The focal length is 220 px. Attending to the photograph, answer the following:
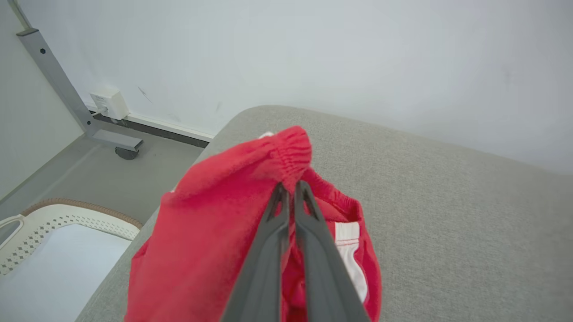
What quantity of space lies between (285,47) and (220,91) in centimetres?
22.4

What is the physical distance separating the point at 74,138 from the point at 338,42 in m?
0.782

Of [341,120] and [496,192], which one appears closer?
[496,192]

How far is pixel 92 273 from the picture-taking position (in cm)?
41.9

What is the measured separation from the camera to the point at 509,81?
395mm

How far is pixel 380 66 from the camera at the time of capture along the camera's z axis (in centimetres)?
44.4

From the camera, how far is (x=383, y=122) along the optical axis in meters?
0.523

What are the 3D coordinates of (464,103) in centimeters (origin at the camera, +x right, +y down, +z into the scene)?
(37.0, -10.9, 44.6)

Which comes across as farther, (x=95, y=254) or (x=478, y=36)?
(x=95, y=254)

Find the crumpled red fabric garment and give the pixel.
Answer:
(211,223)

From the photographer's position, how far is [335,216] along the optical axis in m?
0.176

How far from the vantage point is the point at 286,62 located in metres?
0.491

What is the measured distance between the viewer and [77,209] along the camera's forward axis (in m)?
0.447

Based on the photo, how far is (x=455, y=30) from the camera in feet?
1.209

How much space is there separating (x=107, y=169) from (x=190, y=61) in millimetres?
431

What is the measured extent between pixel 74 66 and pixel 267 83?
0.650 metres

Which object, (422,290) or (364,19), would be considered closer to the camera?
(422,290)

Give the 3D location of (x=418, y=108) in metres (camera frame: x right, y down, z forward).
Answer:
(0.290, -0.105, 0.479)
